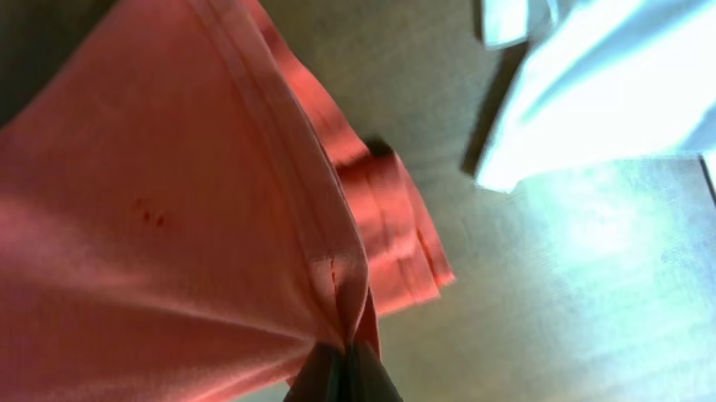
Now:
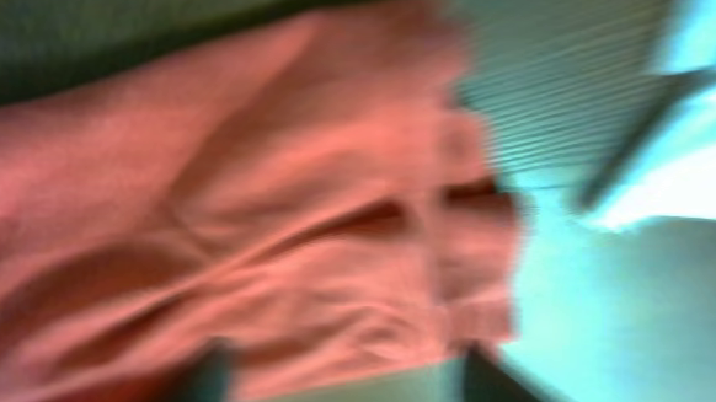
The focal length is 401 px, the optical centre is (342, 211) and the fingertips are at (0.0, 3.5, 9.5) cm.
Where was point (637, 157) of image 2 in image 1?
[498, 123]
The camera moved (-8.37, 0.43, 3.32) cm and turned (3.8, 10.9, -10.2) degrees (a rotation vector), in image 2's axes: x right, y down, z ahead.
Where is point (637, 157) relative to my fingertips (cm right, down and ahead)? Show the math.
Same point in image 1: (498, 123)
Lens distortion: small
Corrected for the turn = (498, 123) rotated by (-3.8, -10.9, 10.2) degrees = (424, 175)
Shift in x = 424 - 637 = -213 px
Pixels from centre = 424 - 342 = 82 px
Depth = (focal length · move right - pixels from centre · move ahead) / shift = (401 · (-8.37) - 82 · 3.32) / (-213) = (-3356.37 - 272.24) / (-213) = -3628.61 / (-213) = 17.0 cm
Right of the camera ≈ 12.7 cm
Down from the camera ≈ -2.3 cm
Offset = (right, down, depth) - fingertips = (12.7, -2.3, 17.0) - (0.0, 3.5, 9.5) = (12.7, -5.8, 7.5) cm
Between the fingers? no
